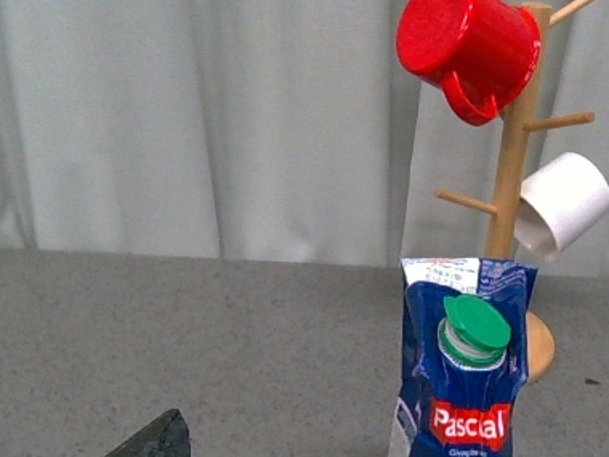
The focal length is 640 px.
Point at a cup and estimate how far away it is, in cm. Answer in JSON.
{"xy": [465, 42], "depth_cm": 38.5}
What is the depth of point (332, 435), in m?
0.49
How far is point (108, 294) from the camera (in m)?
0.63
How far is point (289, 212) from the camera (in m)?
0.68
